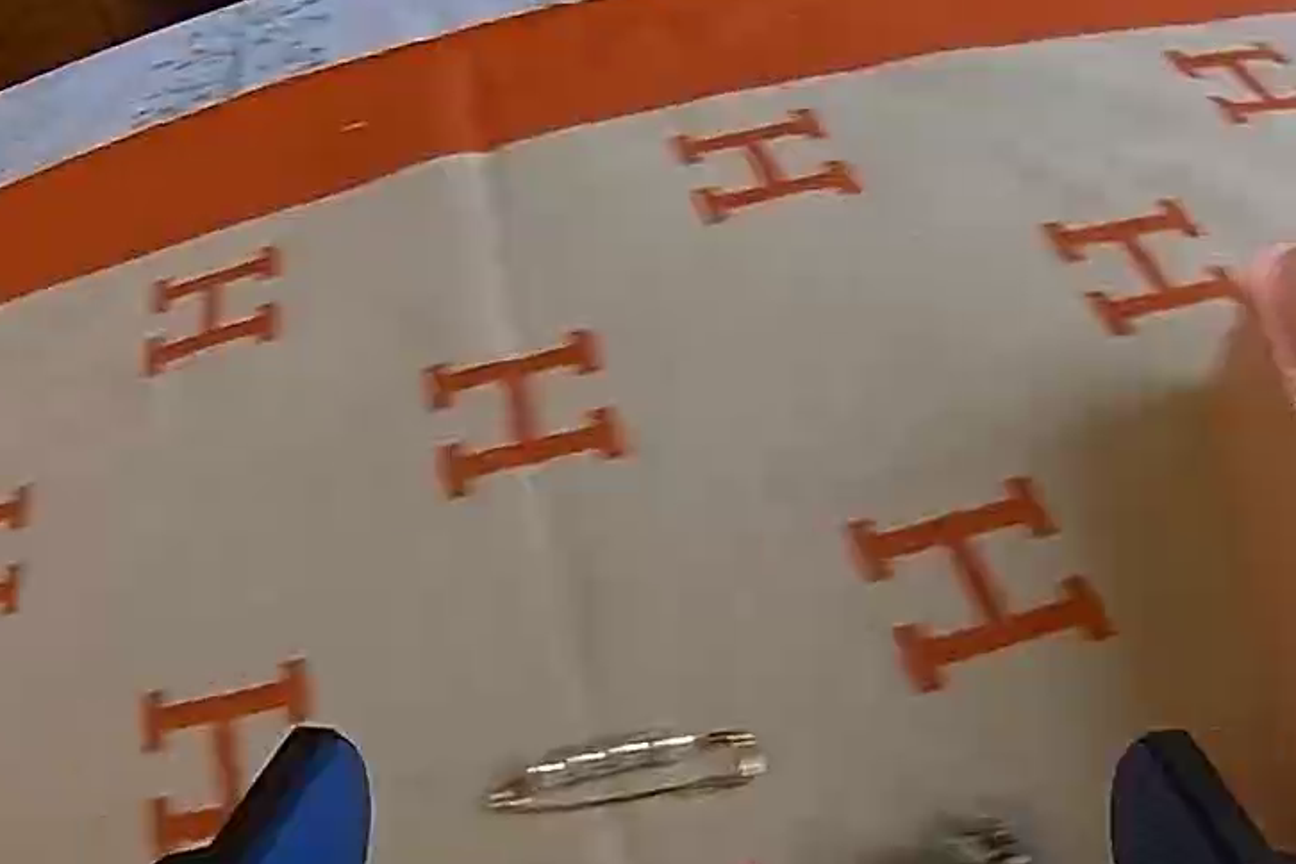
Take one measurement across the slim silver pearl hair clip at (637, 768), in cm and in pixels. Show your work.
Real span ≈ 5.7 cm
Edges: (489, 790), (763, 750)
Span in the image = √((763 - 489)² + (790 - 750)²) = 277 px
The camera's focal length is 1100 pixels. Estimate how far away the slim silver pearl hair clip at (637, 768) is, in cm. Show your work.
Depth = focal length · real span / span in the image = 1100 · 5.7 / 277 = 22.6 cm
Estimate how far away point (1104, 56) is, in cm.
34.2
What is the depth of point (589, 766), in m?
0.216
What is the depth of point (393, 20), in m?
0.393
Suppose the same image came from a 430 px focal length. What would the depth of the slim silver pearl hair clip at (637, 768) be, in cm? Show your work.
Depth = focal length · real span / span in the image = 430 · 5.7 / 277 = 8.8 cm
